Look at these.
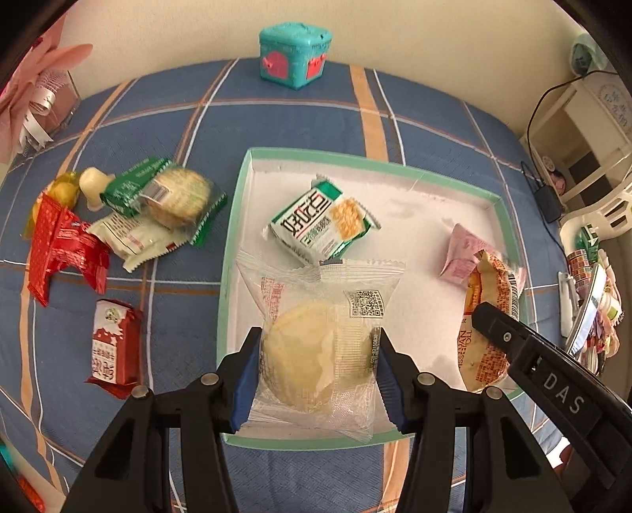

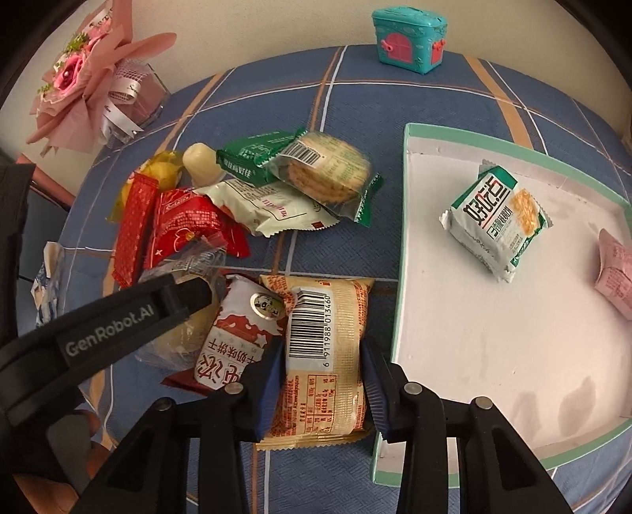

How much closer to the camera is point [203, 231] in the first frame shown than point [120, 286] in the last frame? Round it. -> 3 centimeters
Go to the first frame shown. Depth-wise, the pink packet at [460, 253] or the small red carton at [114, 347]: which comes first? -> the small red carton
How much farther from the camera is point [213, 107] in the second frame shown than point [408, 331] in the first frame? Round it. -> 6 centimeters
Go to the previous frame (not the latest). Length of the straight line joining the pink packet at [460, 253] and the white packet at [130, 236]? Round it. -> ~28 centimeters
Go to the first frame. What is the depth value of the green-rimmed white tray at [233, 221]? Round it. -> ~17 centimeters
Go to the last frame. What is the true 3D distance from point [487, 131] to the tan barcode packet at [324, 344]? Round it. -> ~24 centimeters
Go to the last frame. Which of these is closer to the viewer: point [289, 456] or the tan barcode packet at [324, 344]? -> the tan barcode packet at [324, 344]
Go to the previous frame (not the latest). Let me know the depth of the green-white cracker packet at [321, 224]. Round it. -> ~18 centimeters
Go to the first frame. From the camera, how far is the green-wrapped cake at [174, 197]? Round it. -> ~16 centimeters
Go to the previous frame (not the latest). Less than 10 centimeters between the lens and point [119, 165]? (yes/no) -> no
